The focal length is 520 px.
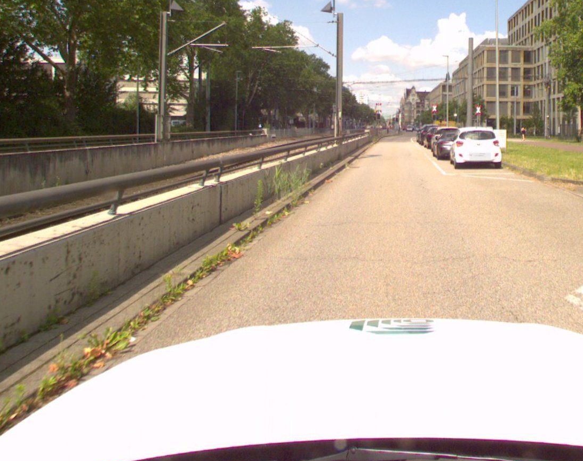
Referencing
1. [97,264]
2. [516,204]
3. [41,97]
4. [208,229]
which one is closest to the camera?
[97,264]

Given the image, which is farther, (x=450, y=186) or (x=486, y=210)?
(x=450, y=186)

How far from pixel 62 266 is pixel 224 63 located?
6804 centimetres

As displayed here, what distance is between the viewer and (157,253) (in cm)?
608

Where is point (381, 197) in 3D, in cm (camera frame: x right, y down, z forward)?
(203, -69, 1130)

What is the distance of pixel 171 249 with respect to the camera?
6478mm

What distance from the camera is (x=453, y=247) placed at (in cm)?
647

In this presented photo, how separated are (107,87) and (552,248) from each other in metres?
38.4

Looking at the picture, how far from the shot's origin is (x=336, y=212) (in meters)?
9.47

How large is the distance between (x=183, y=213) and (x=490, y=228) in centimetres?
427

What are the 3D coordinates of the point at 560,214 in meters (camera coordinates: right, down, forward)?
(4.62, -0.20, 8.33)

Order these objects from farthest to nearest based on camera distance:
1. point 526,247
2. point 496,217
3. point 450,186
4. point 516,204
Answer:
point 450,186
point 516,204
point 496,217
point 526,247

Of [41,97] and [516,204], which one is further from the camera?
[41,97]

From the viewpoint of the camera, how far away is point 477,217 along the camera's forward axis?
331 inches

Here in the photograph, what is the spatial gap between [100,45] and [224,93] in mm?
22459

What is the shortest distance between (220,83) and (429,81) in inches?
1012

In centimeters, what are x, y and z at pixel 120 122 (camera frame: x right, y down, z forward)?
(-1283, -843, 4212)

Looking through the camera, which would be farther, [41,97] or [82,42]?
[82,42]

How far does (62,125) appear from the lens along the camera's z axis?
36.1 m

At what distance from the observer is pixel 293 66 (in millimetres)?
72092

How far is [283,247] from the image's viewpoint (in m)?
7.07

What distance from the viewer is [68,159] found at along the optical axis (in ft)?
60.4

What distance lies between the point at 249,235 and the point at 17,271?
3.81 m
